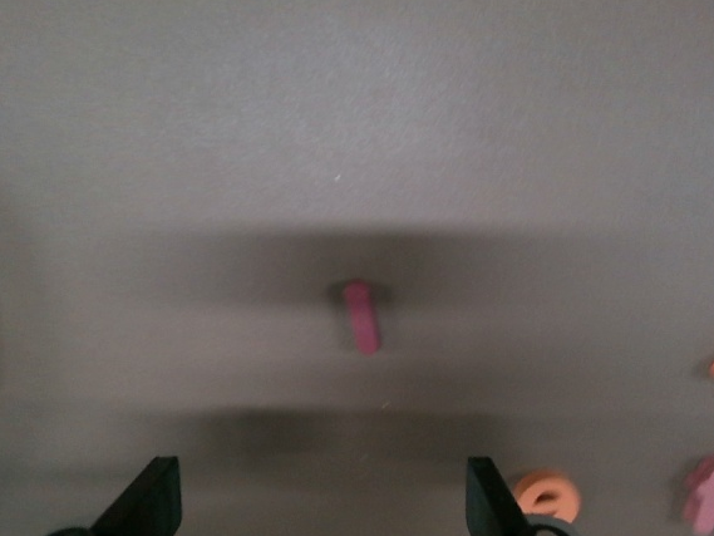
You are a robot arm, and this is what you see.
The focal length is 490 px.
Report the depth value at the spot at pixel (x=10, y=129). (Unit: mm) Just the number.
180
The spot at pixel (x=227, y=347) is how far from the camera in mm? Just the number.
193
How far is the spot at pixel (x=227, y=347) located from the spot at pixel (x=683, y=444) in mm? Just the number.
194
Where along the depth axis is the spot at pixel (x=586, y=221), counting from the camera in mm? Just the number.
186
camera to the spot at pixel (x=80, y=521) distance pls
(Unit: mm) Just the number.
205
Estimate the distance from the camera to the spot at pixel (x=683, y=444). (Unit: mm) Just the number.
201
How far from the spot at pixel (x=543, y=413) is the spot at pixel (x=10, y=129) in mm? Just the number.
234
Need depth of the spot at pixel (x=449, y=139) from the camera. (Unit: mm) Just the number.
181
